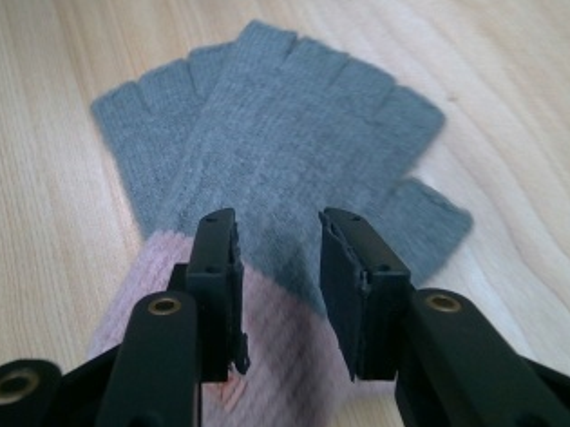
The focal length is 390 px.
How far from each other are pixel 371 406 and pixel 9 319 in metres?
0.15

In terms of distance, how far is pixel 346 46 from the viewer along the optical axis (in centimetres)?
17.8

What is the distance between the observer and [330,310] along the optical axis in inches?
3.74

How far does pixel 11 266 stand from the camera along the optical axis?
15.8 centimetres

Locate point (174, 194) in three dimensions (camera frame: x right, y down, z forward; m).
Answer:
(-0.043, -0.007, 0.150)

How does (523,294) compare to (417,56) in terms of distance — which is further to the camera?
(417,56)

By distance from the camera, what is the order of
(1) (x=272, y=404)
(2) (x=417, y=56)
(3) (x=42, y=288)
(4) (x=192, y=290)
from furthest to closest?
1. (2) (x=417, y=56)
2. (3) (x=42, y=288)
3. (1) (x=272, y=404)
4. (4) (x=192, y=290)

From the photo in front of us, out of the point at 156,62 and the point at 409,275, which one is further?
the point at 156,62

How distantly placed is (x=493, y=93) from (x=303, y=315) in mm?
125

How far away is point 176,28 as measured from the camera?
18.1cm

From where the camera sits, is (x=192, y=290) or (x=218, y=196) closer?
(x=192, y=290)

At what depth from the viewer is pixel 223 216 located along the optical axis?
0.10m

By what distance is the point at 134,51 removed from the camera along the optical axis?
0.18 metres

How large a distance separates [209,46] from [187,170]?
63 mm

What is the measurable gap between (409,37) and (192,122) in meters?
0.10

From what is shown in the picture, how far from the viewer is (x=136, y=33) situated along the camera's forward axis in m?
0.18

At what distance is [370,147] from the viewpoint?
162 millimetres

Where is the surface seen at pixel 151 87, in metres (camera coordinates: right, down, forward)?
(-0.060, -0.056, 0.170)

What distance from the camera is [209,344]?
0.07m

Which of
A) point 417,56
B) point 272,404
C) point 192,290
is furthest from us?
point 417,56

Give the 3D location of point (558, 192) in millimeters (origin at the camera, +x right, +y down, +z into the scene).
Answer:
(106, -8, 165)

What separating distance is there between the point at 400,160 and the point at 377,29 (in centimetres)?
6.3

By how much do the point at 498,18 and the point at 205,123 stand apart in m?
0.14
